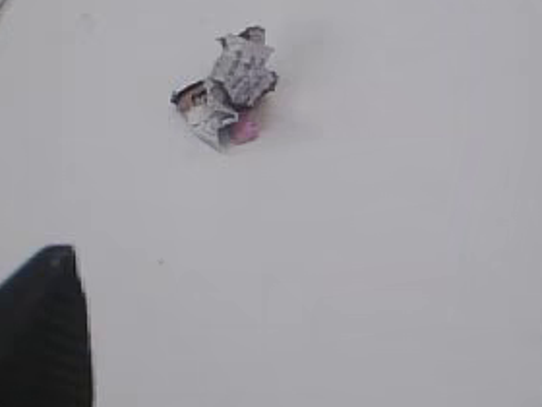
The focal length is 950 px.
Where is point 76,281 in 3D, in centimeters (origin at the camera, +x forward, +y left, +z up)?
(11.6, 2.3, -0.9)

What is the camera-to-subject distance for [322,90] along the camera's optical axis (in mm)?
415

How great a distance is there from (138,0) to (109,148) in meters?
0.083

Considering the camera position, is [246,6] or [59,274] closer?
[59,274]

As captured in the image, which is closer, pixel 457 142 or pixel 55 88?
pixel 457 142

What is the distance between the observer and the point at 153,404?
0.355 metres

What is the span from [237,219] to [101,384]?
0.259ft

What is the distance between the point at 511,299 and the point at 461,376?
1.40 inches

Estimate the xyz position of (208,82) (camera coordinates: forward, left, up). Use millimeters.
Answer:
(378, 25, 48)

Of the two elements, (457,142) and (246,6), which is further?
(246,6)

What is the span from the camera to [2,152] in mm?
415

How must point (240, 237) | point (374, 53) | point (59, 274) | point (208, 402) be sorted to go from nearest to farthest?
point (59, 274), point (208, 402), point (240, 237), point (374, 53)

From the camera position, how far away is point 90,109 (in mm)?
422

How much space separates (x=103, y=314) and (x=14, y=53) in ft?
0.463

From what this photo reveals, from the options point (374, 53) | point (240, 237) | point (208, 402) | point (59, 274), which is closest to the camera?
point (59, 274)

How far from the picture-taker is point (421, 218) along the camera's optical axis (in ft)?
1.245

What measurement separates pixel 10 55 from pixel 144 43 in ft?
0.202

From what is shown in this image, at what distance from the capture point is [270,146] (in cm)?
40.3

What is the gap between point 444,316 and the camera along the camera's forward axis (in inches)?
14.12

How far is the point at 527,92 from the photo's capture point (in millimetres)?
403

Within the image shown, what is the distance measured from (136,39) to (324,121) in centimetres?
10.0

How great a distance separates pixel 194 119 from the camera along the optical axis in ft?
1.337

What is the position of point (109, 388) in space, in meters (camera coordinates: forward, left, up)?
(0.359, 0.057, -0.065)
